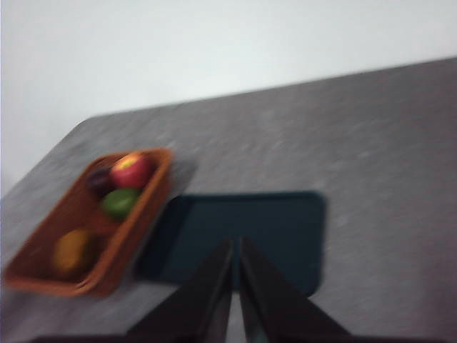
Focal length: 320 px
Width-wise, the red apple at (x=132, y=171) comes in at 2.7 inches.
